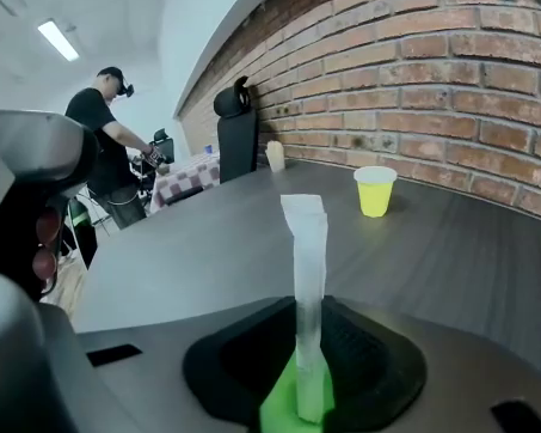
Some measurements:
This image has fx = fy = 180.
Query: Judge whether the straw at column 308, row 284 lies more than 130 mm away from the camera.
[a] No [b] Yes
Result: a
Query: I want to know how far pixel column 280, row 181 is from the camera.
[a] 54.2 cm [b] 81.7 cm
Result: a
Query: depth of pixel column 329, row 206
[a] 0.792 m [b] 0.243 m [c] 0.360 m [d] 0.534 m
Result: c
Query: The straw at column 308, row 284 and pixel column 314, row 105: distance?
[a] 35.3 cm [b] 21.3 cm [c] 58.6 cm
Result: c
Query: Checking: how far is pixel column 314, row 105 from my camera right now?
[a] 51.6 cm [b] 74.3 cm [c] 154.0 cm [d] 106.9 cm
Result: a
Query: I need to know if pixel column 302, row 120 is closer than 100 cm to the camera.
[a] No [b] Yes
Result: b
